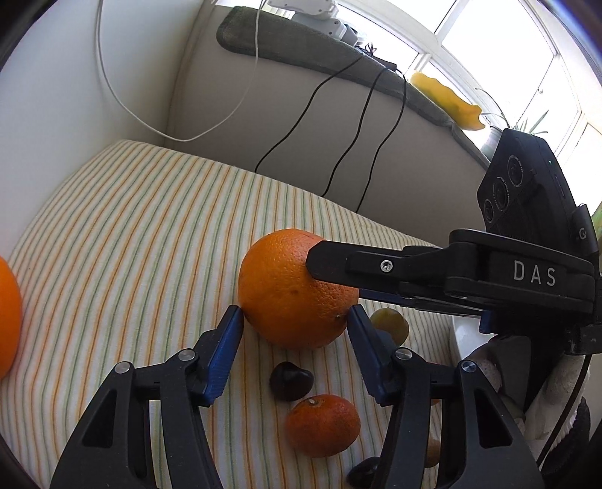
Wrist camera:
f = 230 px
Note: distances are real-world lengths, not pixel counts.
[INFO] range the spot at pixel (312, 201) to the spot at pixel (115, 190): 20 cm
[INFO] range the spot at pixel (189, 186) to the spot at pixel (268, 258): 13 cm
[INFO] range the spot at pixel (388, 362) to the spot at pixel (323, 227): 17 cm
